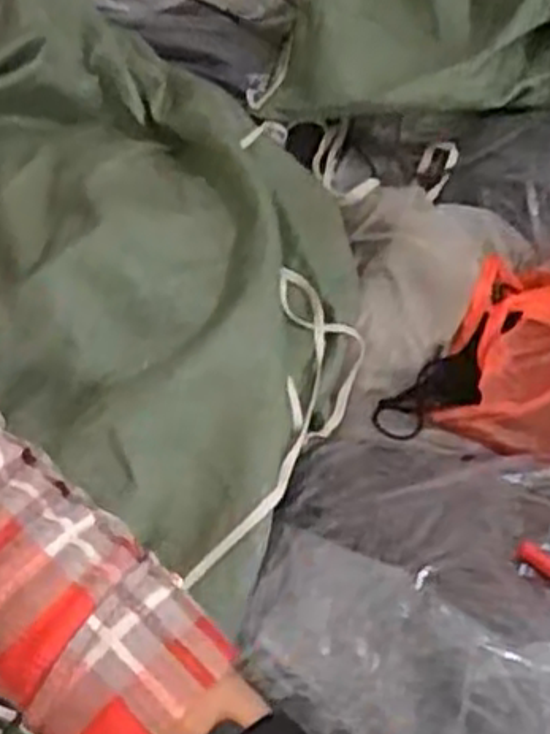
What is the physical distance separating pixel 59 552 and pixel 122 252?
1.741 ft

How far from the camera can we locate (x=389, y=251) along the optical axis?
0.888m

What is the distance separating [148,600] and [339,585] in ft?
1.281

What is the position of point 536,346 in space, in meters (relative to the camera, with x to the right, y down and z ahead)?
(0.226, -0.017, 0.880)

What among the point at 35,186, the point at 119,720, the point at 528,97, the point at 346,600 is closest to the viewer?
the point at 119,720

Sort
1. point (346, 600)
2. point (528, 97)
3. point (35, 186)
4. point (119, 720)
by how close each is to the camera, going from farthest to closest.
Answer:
point (528, 97), point (35, 186), point (346, 600), point (119, 720)

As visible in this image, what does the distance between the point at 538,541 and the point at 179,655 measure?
1.615ft

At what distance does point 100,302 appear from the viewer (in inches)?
30.32

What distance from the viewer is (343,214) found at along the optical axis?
941mm

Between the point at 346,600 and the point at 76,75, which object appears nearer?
the point at 346,600

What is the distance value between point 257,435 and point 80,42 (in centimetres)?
46.5

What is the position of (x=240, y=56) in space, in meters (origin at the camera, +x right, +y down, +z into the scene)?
(-0.042, -0.335, 1.055)

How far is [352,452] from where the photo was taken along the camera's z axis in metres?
0.809

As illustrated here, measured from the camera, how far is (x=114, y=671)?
298 millimetres

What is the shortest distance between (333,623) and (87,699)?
394mm

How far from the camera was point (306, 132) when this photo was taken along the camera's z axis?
40.20 inches

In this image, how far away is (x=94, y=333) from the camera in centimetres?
77.2

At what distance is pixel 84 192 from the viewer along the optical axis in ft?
2.854

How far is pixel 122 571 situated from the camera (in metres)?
0.312

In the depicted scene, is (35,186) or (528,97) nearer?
(35,186)

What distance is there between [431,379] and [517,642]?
0.271 m

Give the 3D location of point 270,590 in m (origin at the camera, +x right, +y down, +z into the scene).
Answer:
(-0.005, 0.161, 0.686)
